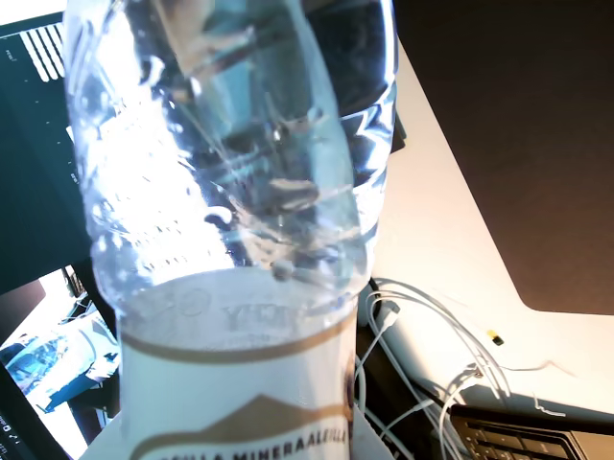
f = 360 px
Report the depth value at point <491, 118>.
~20.8 centimeters
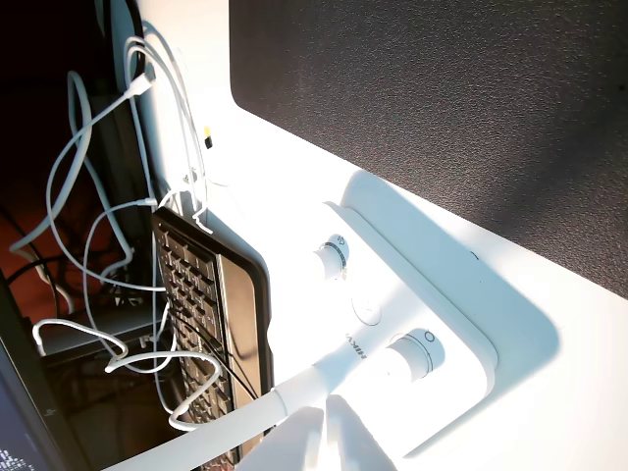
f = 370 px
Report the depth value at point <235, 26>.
~17.7 centimeters
